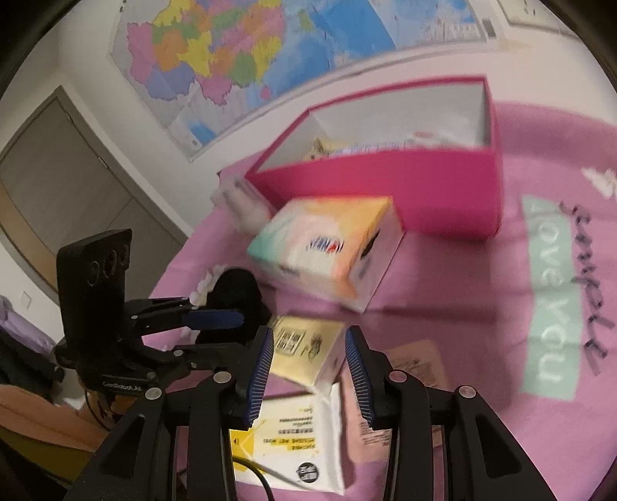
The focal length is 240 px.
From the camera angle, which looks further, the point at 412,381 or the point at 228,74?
the point at 228,74

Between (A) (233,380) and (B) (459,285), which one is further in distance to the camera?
(B) (459,285)

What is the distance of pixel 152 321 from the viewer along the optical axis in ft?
0.585

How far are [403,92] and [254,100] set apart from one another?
322 mm

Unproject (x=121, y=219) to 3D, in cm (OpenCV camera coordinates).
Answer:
(-111.3, -28.8, 104.6)

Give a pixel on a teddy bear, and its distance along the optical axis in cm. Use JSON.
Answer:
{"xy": [319, 148], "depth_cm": 33.3}

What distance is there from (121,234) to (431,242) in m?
0.268

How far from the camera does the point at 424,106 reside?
22.6 cm

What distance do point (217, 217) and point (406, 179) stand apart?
47.6 cm

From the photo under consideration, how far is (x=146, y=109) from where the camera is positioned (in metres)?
0.542

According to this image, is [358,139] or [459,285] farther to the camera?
[358,139]

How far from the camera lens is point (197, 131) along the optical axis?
56.3 cm

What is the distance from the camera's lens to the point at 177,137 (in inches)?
24.66

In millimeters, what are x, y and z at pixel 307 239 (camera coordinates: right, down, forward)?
(-3, -24, 193)

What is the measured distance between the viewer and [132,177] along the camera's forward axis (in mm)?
1058

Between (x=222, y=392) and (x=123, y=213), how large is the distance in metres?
1.502

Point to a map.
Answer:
(269, 50)

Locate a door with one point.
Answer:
(69,185)

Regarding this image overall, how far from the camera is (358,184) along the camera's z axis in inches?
7.57

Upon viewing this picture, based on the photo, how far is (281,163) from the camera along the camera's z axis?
31.6 centimetres

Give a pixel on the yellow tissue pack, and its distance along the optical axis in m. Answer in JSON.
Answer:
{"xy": [304, 354], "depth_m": 0.162}
